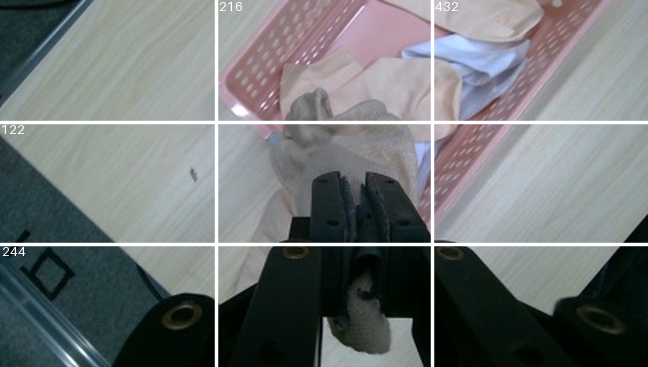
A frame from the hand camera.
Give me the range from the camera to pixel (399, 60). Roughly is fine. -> 33 centimeters
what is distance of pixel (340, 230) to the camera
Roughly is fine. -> 8 centimeters
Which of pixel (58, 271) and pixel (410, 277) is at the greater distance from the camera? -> pixel (58, 271)
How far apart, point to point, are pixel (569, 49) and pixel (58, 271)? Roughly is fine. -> 128 centimeters
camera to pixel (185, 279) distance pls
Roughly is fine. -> 35 centimeters
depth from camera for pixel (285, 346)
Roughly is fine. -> 5 centimeters
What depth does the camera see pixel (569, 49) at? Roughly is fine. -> 26 centimeters
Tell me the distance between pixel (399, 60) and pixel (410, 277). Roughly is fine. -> 29 centimeters
